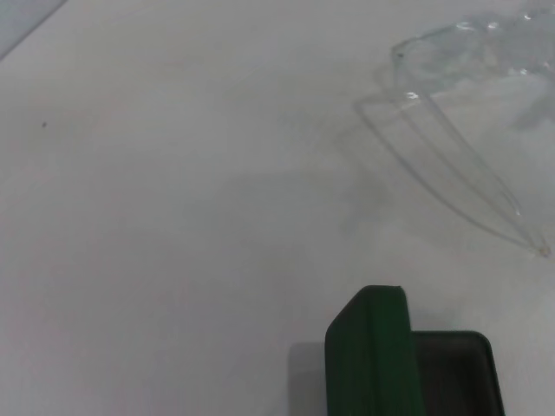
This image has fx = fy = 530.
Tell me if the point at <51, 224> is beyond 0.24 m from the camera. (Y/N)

Y

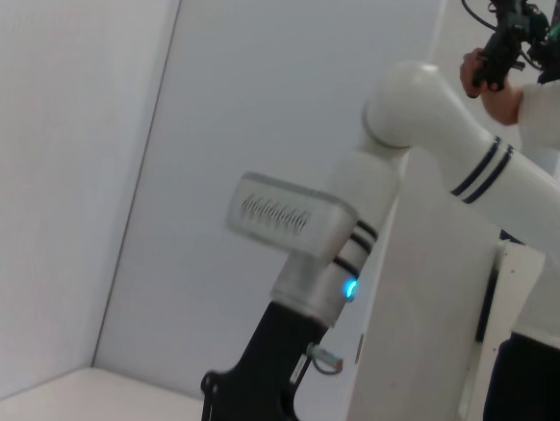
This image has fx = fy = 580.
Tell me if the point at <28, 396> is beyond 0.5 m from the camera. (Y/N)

Y

